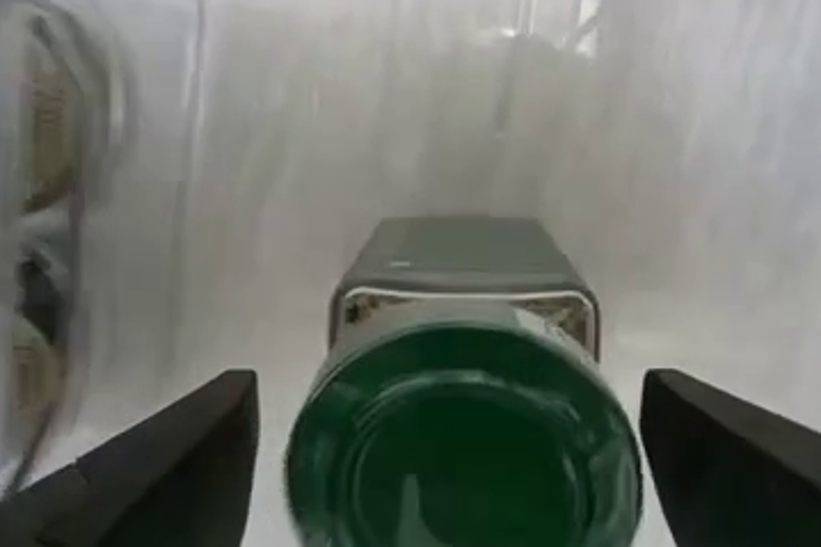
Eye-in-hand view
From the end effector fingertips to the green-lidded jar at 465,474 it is 0.8 inches.
